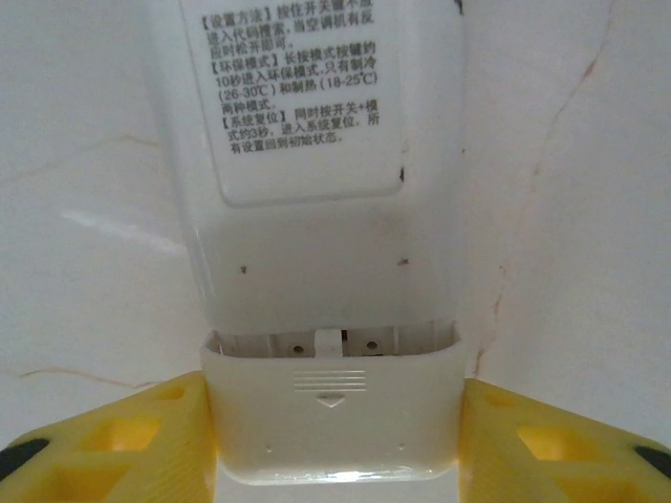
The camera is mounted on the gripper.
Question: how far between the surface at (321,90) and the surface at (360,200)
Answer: 1.9 centimeters

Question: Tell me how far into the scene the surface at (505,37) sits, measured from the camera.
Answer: 8.4 centimeters

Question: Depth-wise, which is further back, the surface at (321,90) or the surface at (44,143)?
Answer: the surface at (44,143)

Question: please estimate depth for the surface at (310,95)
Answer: 6.6 centimeters

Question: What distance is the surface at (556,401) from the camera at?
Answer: 11.3 centimeters

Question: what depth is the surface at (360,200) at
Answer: 7.2 centimeters

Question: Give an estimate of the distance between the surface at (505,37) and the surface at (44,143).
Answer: 10.3 centimeters

